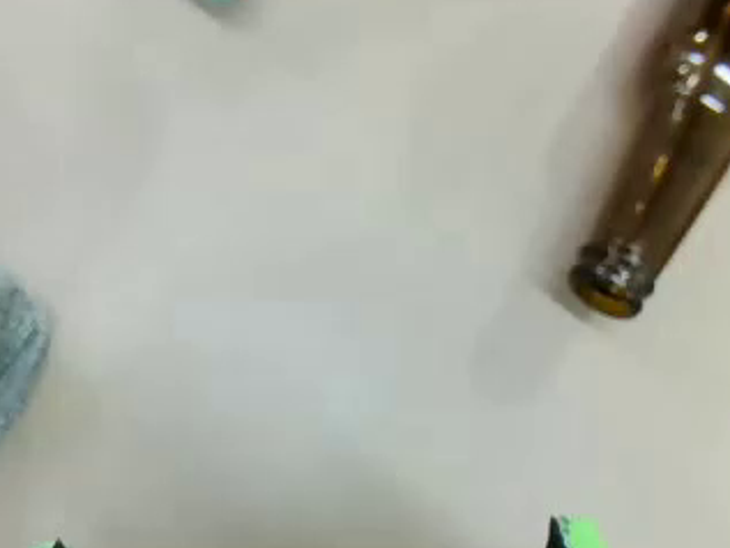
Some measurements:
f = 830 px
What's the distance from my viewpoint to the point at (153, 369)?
About 244 mm from the camera.
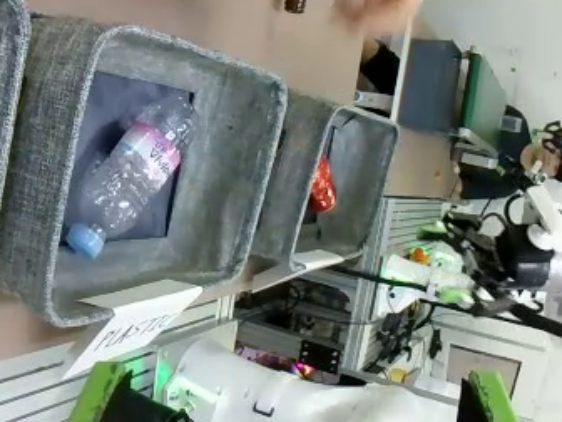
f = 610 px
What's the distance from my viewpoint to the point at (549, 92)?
About 3565 mm from the camera.
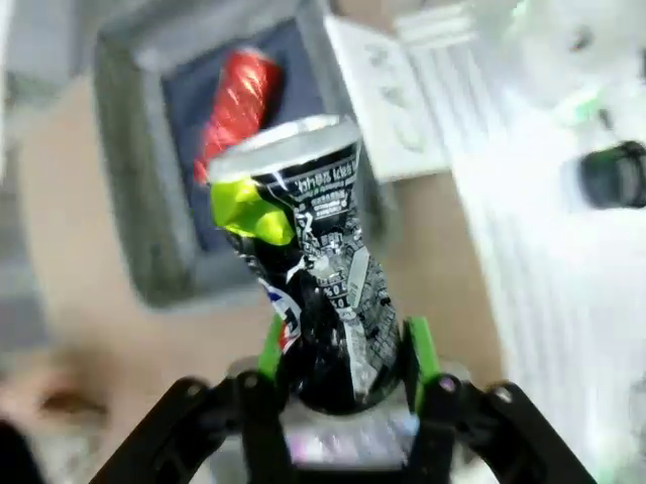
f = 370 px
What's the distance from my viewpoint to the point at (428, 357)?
About 121 mm from the camera.
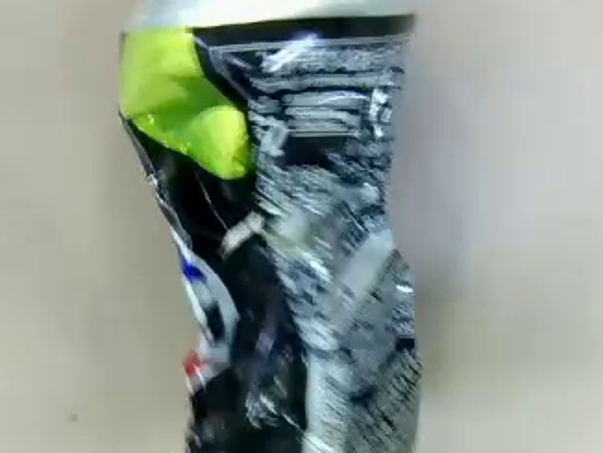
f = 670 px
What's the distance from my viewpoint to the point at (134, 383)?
About 171 mm from the camera.
